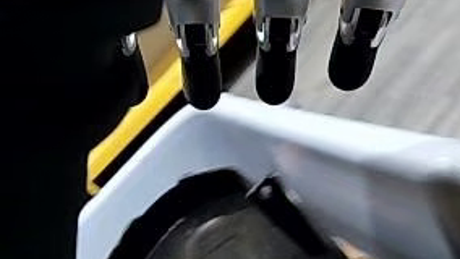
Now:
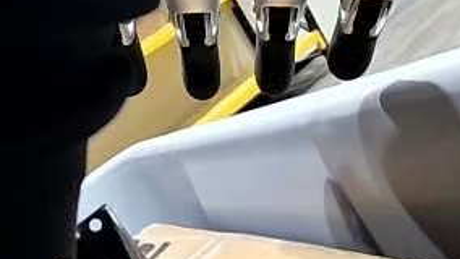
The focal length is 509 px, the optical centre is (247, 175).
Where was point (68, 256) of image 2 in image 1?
on the gripper
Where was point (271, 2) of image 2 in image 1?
moved
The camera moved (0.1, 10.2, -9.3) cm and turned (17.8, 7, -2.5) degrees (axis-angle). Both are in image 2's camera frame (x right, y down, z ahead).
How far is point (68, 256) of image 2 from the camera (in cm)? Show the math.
In image 1: it moves with the camera, so can't triangulate
Depth ≈ 8.8 cm
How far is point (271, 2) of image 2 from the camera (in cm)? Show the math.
In image 1: it moved, so can't triangulate
Depth ≈ 16.5 cm
